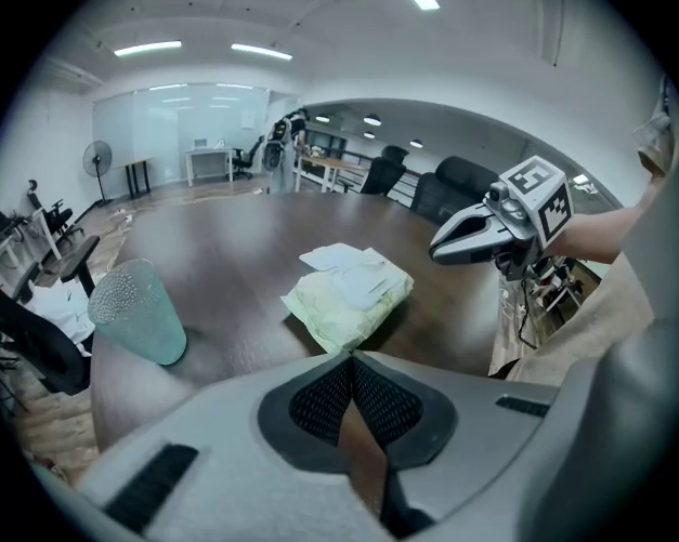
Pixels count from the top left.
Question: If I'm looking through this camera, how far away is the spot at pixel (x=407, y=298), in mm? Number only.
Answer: 299

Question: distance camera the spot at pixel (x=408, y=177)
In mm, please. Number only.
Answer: 2661

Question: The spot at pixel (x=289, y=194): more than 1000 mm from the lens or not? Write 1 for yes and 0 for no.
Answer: 0

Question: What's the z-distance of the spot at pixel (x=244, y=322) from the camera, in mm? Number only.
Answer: 190

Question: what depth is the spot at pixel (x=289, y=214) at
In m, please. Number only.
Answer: 0.466

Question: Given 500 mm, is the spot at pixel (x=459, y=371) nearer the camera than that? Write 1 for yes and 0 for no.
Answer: 1

